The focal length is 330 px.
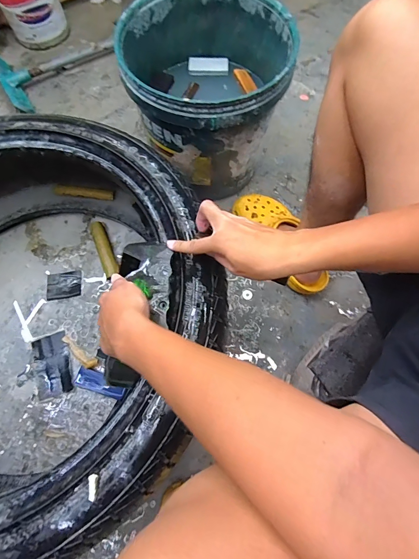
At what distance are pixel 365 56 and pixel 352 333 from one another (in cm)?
33.4

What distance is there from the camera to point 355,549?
0.159m

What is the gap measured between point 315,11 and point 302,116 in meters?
0.487

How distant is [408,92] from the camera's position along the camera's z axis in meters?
0.328

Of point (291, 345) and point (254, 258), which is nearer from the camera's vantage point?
point (254, 258)

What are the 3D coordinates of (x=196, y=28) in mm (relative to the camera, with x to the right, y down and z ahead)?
(-28, -527, 646)

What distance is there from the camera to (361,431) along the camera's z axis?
20.0cm

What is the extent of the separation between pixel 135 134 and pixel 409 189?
74.7 cm

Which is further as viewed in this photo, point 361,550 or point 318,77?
point 318,77

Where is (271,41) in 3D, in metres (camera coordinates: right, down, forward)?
(0.119, -0.458, 0.596)

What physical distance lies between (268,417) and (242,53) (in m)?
0.724

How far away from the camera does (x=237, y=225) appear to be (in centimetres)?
39.3

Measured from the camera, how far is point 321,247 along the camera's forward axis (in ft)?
1.117

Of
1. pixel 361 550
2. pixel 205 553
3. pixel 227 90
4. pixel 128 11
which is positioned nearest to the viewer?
pixel 361 550

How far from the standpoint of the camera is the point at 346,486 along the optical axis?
0.176 metres

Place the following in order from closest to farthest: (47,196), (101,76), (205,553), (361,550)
(361,550), (205,553), (47,196), (101,76)

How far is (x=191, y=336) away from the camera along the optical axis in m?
0.436

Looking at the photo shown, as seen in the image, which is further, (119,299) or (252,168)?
(252,168)

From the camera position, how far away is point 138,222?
0.724 metres

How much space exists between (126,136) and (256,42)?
338 millimetres

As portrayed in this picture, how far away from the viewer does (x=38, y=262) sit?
73.3 centimetres

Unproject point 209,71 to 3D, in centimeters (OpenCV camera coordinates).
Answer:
(0.0, -45.5, 68.2)

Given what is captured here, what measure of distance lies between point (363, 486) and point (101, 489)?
30.6 cm
